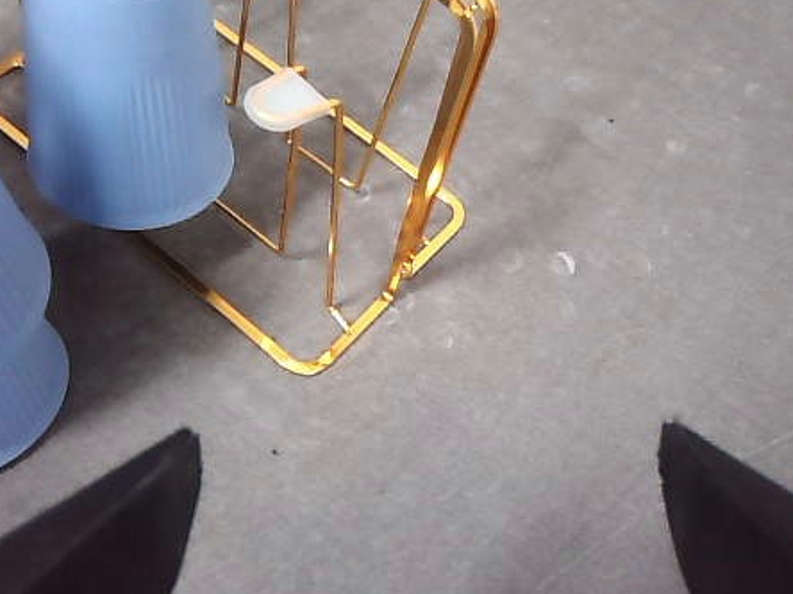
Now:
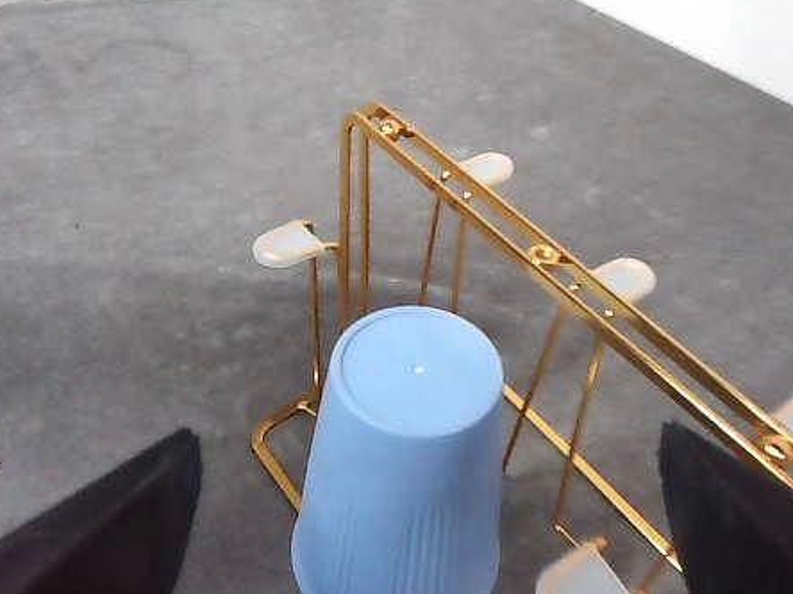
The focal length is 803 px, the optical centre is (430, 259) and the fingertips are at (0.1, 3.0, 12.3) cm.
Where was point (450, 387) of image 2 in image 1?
out of view
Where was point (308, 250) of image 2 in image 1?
out of view
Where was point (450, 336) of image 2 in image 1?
out of view
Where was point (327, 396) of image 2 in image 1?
out of view
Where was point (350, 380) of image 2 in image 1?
out of view
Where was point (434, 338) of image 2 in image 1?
out of view
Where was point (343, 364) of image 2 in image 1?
out of view
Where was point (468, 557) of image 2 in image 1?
[197, 135]
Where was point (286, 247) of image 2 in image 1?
out of view
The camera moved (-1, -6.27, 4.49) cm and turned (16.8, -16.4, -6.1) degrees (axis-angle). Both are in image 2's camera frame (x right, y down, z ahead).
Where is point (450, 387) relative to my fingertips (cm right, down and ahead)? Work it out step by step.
Match in image 1: out of view, so can't triangulate
Depth by eye ~ 25.8 cm
Right of the camera = (x - centre x) * depth / focal length = (450 - 430) * 25.8 / 803 = 0.6 cm
Down from the camera = (y - centre y) * depth / focal length = (387 - 259) * 25.8 / 803 = 4.1 cm
Offset = (right, down, depth) - fingertips = (0.6, 4.1, 25.8) - (0.1, 3.0, 12.3) = (0.5, 1.1, 13.5) cm
Between the fingers? no
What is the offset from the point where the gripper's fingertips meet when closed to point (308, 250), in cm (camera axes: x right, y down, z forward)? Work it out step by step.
Match in image 1: out of view, so can't triangulate
Depth by eye ~ 30.7 cm
Right of the camera = (x - centre x) * depth / focal length = (308 - 430) * 30.7 / 803 = -4.7 cm
Down from the camera = (y - centre y) * depth / focal length = (250 - 259) * 30.7 / 803 = -0.3 cm
Offset = (right, down, depth) - fingertips = (-4.7, -0.3, 30.7) - (0.1, 3.0, 12.3) = (-4.8, -3.3, 18.4) cm
Between the fingers? no
